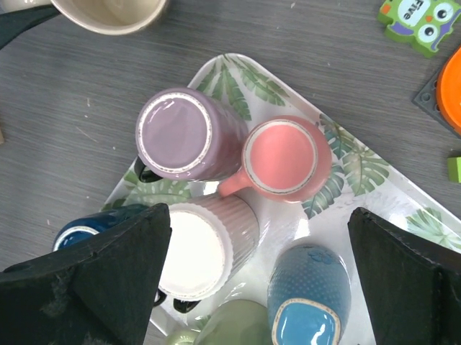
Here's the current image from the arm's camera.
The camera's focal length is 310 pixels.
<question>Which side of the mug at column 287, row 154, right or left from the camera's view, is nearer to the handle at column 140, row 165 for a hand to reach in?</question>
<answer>left</answer>
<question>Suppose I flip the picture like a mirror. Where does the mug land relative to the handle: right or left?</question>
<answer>left</answer>
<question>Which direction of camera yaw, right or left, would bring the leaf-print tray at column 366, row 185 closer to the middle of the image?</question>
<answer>right</answer>
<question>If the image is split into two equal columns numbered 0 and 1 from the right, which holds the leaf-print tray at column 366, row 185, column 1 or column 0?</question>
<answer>column 0</answer>
